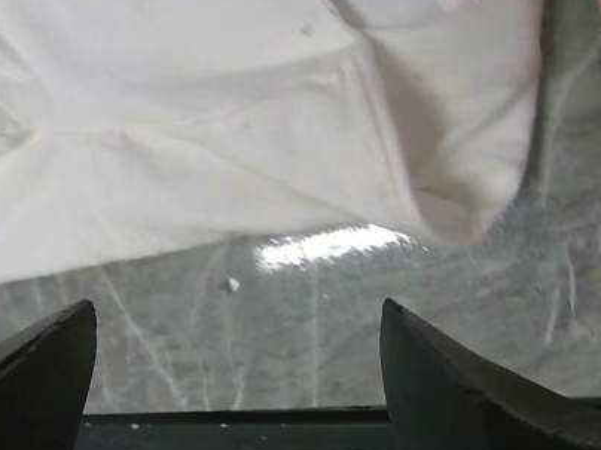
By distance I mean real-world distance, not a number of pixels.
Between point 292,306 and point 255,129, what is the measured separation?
93 mm

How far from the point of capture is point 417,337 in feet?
0.390

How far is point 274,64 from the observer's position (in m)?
0.243

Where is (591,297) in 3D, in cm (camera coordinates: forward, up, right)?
(21.6, -2.6, 10.4)

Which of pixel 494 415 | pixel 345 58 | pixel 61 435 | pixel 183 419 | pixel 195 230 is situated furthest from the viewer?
pixel 183 419

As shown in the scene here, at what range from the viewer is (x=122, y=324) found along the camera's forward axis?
0.348m

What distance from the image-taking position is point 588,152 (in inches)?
7.90

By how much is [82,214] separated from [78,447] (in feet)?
0.643

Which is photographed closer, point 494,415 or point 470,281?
point 494,415

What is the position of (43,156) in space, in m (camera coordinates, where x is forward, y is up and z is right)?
(0.328, 0.040, -0.148)

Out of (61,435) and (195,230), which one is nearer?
(61,435)

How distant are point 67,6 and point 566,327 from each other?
0.266 m

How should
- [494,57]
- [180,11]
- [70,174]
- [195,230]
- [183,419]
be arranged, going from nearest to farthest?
[494,57] → [180,11] → [195,230] → [70,174] → [183,419]

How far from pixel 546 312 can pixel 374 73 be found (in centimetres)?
11.1

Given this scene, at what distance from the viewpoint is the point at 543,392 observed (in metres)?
0.091

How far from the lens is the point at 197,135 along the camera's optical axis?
0.273 meters

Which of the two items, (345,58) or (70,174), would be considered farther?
(70,174)

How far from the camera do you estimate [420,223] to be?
0.679 ft

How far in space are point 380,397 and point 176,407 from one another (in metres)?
0.140

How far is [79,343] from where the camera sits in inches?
5.31

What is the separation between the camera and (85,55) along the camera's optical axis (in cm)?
28.8

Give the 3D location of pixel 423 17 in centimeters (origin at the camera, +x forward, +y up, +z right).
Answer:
(20.9, 7.3, 4.2)

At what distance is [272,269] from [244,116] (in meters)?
0.077
